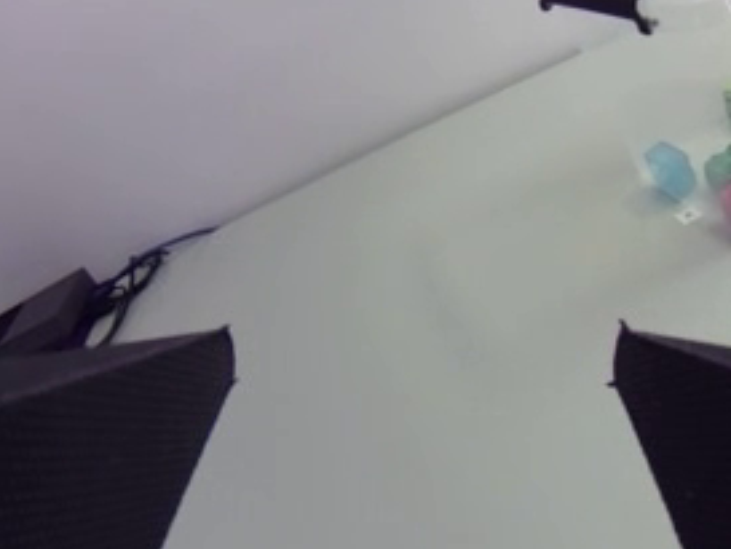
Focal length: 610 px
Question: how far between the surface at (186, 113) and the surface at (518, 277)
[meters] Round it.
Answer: 0.48 meters

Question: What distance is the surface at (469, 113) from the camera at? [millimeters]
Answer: 701 millimeters

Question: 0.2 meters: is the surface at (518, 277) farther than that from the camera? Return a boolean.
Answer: true

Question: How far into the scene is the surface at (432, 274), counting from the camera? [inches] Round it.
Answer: 20 inches

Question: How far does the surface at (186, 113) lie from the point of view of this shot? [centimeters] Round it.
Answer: 72 centimeters

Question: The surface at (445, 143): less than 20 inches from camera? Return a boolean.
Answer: false

